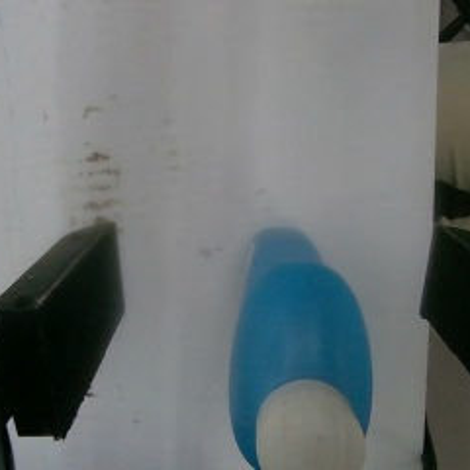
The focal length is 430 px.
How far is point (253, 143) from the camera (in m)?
0.299
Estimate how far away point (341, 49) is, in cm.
28.8
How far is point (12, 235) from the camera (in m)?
0.314
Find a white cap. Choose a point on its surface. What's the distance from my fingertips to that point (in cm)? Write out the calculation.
Where the fingertips would meet: at (267, 263), depth ≈ 11.4 cm
White cap: at (310, 435), depth ≈ 12.1 cm
Ahead = object depth − fingertip depth = 12.1 − 11.4 = 0.7 cm
Right of the fingertips ≈ 1.3 cm
Down from the fingertips ≈ 5.0 cm
Distance = √(ahead² + right² + down²) = √(0.7² + 1.3² + 5.0²) = 5.2 cm
